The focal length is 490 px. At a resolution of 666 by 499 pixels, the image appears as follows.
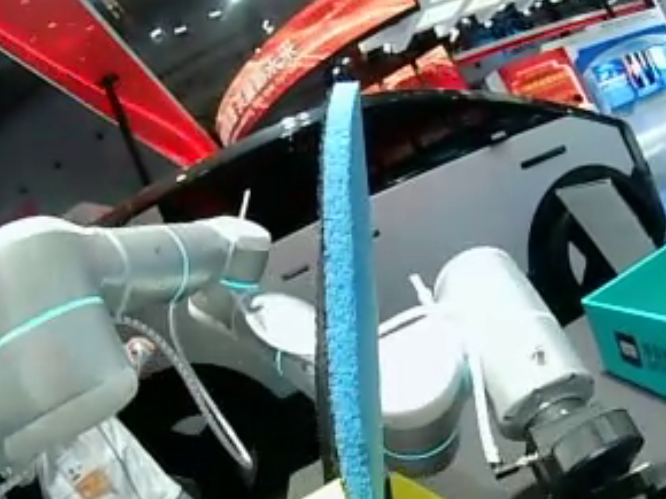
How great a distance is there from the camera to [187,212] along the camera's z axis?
2.70 meters

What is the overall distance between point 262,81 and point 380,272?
14.898 feet

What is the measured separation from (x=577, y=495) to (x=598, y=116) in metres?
3.08

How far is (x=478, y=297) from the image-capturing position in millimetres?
443

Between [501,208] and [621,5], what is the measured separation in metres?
6.35

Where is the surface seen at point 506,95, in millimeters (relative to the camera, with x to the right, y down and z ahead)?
(1022, -952, 2717)

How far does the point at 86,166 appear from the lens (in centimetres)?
597.3

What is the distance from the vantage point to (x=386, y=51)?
255.57 inches

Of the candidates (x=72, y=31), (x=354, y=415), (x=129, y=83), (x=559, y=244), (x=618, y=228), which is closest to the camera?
(x=354, y=415)

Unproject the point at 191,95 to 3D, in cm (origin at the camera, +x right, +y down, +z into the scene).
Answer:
(-210.4, -230.7, 680.5)

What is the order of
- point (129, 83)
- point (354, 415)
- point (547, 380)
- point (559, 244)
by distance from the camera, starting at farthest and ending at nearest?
point (129, 83) > point (559, 244) > point (547, 380) > point (354, 415)

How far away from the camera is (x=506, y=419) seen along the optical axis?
366mm

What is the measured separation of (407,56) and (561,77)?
2237 millimetres

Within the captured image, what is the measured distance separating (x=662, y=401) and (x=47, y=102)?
720.8 centimetres

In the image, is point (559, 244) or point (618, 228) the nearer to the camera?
point (618, 228)

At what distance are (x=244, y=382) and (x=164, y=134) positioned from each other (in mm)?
4973

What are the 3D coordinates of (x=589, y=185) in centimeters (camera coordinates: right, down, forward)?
(49.6, -13.7, 85.8)

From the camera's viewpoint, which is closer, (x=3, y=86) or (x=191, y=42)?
(x=3, y=86)

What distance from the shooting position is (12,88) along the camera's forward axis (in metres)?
5.20

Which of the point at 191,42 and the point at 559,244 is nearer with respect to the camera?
the point at 559,244

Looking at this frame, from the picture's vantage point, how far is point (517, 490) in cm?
56.4

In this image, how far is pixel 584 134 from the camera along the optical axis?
2.72 m

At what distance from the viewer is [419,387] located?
398mm
